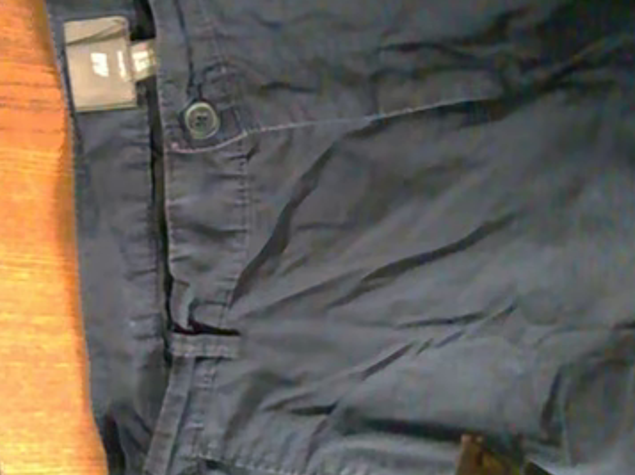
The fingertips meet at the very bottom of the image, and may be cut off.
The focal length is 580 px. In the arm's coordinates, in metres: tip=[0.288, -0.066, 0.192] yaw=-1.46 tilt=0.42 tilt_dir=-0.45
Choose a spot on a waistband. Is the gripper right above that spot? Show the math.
Waistband: at (128, 296)
Where the gripper would land: (139, 290)
Error right in the image: about -0.005 m
Error up in the image: about -0.003 m
Image right, in the arm's axes = (cos(yaw), sin(yaw)) = (cos(-1.46), sin(-1.46)) = (0.111, -0.994)
Image up, in the arm's axes = (-sin(yaw), cos(yaw)) = (0.994, 0.111)
Move = error right * image right + error up * image up = -0.005 * (0.111, -0.994) + (-0.003) * (0.994, 0.111) = (-0.004, 0.005) m
Target = tip + move = (0.288, -0.066) + (-0.004, 0.005) = (0.284, -0.061) m
Distance to move = sqrt((-0.004)^2 + 0.005^2) = 0.006 m
Lined up (within 0.02 m)? 0.006 < 0.02, so yes
